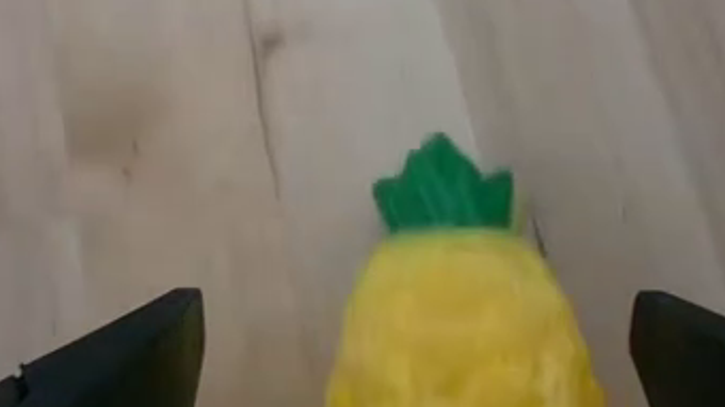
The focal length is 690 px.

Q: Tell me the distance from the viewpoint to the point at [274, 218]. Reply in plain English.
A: The point at [274, 218] is at a depth of 0.158 m.
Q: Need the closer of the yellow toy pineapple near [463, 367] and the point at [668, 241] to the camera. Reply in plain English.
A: Of the two, the yellow toy pineapple near [463, 367] and the point at [668, 241], the one nearest the camera is the yellow toy pineapple near [463, 367].
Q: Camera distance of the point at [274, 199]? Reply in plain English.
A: The estimated depth of the point at [274, 199] from the camera is 0.159 m.
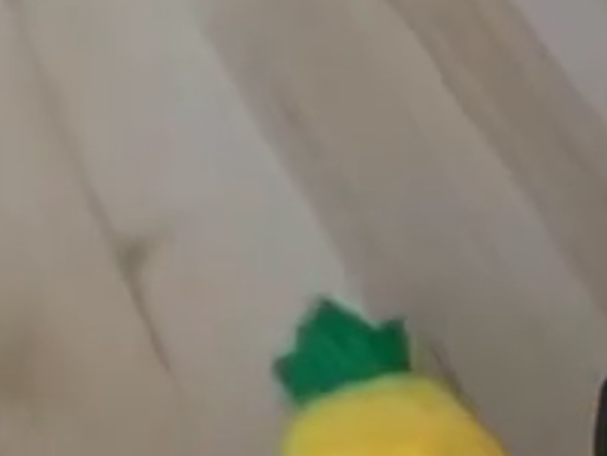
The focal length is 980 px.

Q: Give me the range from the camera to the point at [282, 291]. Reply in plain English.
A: The range from the camera to the point at [282, 291] is 0.233 m.
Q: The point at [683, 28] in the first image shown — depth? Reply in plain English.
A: The range from the camera to the point at [683, 28] in the first image shown is 0.169 m.
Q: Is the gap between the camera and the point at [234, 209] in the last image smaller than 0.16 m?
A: No.
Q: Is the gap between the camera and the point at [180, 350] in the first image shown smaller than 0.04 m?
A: No.
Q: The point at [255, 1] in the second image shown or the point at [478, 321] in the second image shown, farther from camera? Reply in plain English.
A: Looking at the point at [255, 1] in the second image shown and the point at [478, 321] in the second image shown, the one further back is the point at [255, 1] in the second image shown.
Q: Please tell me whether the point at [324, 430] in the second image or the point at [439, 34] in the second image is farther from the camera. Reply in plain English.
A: Between the point at [324, 430] in the second image and the point at [439, 34] in the second image, the object deeper in the scene is the point at [439, 34] in the second image.
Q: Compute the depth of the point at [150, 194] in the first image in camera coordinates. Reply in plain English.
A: The camera's distance to the point at [150, 194] in the first image comes out to 0.158 m.
